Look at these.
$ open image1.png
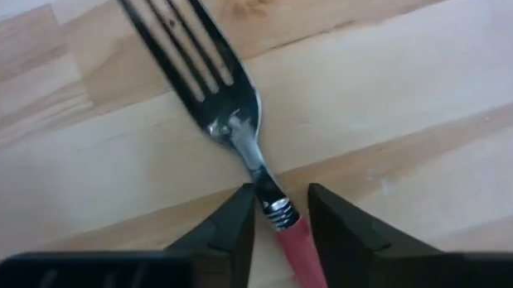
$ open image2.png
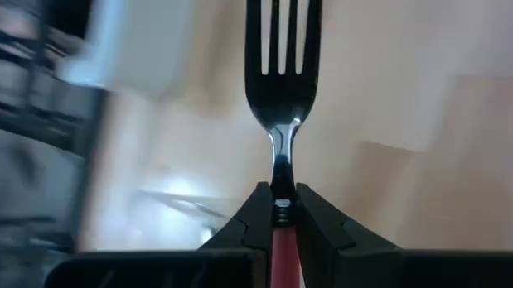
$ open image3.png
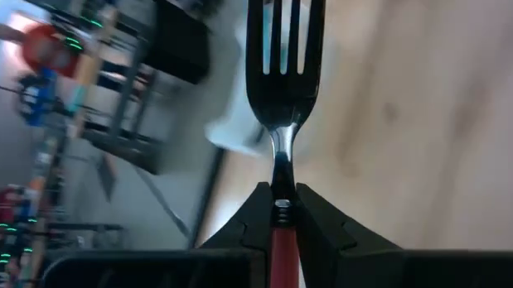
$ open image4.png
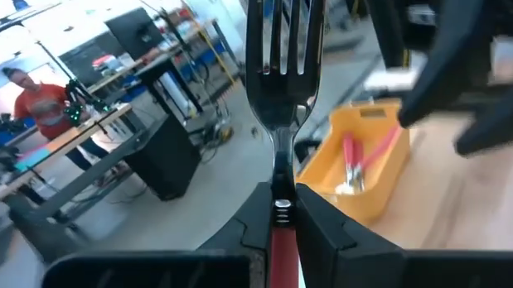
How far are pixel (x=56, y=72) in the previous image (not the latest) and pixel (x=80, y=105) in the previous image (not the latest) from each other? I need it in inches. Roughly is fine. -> Looks like 29 in.
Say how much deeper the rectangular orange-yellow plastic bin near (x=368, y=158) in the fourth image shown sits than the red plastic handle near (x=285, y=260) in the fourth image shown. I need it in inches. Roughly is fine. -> 14 in farther.
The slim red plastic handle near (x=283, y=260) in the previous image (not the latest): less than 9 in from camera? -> yes
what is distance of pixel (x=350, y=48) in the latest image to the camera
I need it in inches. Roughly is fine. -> 131 in.
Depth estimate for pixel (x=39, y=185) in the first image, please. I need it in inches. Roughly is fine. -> It's about 4 in away.
